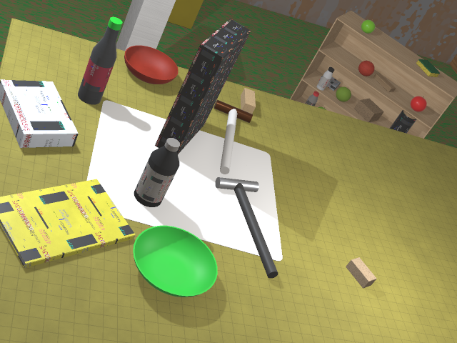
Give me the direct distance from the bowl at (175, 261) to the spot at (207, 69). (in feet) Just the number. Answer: 1.4
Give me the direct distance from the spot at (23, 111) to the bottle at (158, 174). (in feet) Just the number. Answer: 1.1
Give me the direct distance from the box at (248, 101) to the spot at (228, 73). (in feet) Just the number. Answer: 0.9
